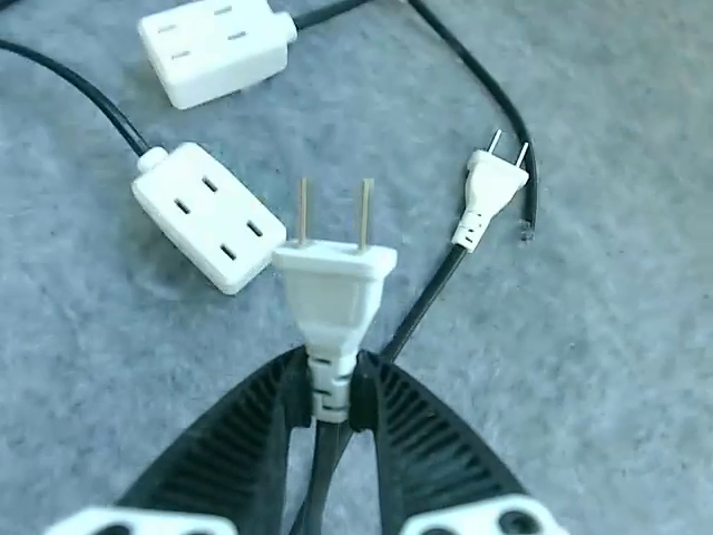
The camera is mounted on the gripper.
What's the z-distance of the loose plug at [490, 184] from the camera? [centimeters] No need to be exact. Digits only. 20
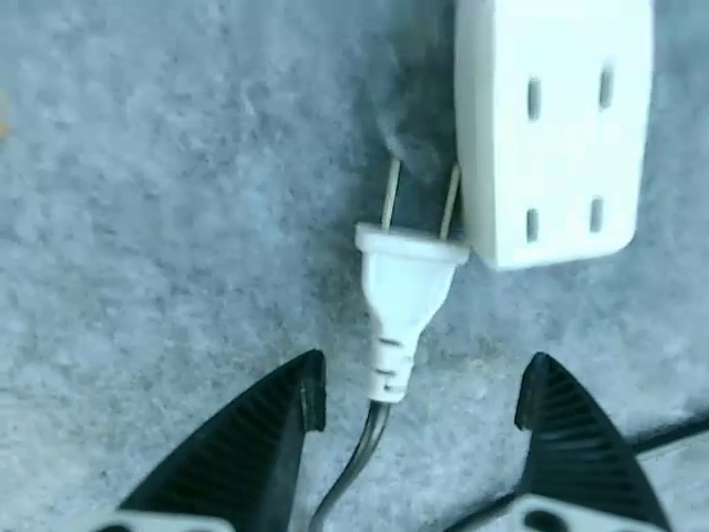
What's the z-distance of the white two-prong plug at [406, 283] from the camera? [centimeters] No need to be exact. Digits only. 11
